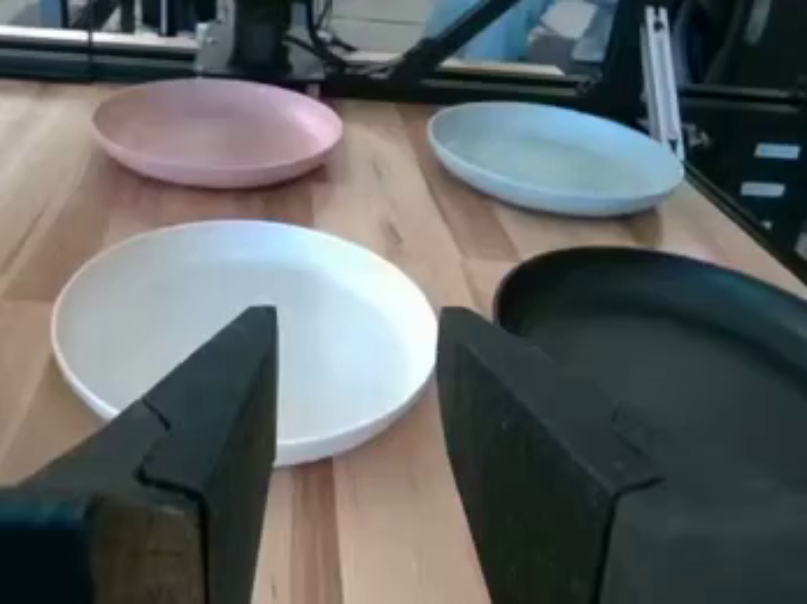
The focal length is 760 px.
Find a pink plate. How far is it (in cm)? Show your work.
Location: (205, 133)
Opposite edges: (96, 133), (340, 133)
Size in the image = 340 − 96 = 244 px
Real size ≈ 19.1 cm
Depth = focal length × real size / size in the image = 760 × 19.1 / 244 = 59.5 cm
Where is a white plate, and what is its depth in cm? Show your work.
Location: (159, 293)
Opposite edges: (69, 284), (425, 384)
Size in the image = √((425 − 69)² + (384 − 284)²) = 370 px
Real size ≈ 18.6 cm
Depth = focal length × real size / size in the image = 760 × 18.6 / 370 = 38.2 cm
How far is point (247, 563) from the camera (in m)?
0.081
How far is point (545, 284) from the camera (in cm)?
42.6
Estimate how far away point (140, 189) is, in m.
0.536
